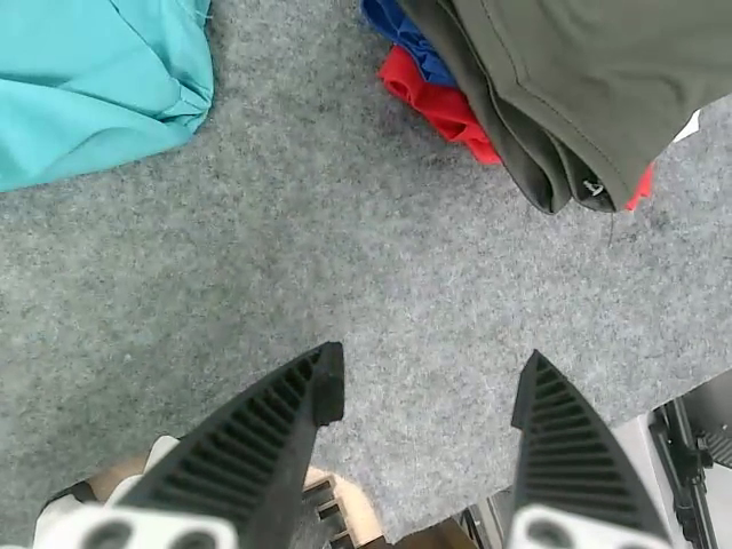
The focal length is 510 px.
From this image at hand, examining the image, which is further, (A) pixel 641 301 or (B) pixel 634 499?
(A) pixel 641 301

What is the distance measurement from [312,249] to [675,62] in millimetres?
179

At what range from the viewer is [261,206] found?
23.4 cm

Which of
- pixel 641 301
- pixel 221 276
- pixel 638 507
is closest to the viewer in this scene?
pixel 638 507

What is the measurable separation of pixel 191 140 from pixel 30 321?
10.1cm

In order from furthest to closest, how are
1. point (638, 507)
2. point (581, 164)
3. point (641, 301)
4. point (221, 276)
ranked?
point (641, 301) → point (221, 276) → point (581, 164) → point (638, 507)

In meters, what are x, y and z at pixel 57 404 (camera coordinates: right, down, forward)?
(-0.135, 0.054, 0.218)

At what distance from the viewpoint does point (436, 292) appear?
0.257m

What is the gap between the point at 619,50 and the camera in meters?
0.228

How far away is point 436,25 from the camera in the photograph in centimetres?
20.0

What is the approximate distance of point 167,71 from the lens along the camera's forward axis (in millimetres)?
221

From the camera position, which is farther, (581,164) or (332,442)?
(332,442)

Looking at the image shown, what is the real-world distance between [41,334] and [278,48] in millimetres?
159

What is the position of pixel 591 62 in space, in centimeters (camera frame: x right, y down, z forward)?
(9.4, -9.4, 22.8)

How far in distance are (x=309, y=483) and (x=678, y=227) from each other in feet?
0.797

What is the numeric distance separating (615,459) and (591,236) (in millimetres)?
208

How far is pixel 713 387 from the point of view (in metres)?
0.842

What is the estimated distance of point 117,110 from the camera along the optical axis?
0.216 m

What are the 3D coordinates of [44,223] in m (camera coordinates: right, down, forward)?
(-0.138, -0.021, 0.214)

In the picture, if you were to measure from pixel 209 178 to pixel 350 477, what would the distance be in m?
0.156

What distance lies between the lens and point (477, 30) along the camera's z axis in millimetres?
191

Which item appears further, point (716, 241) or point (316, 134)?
point (716, 241)

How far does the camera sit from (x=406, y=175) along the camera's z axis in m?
0.250
